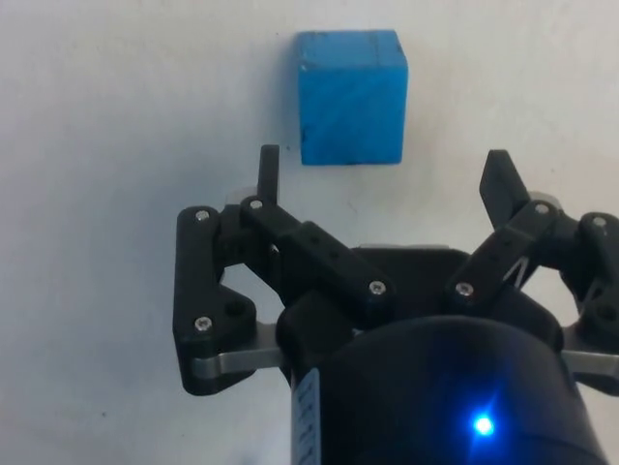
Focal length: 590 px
- What's the camera's distance to the blue cube at (351, 95)?
- 26.4 cm
- Give me the depth of pixel (204, 78).
- 31.4 cm
- Please report the distance between the lens and pixel (288, 137).
- 33.4 cm
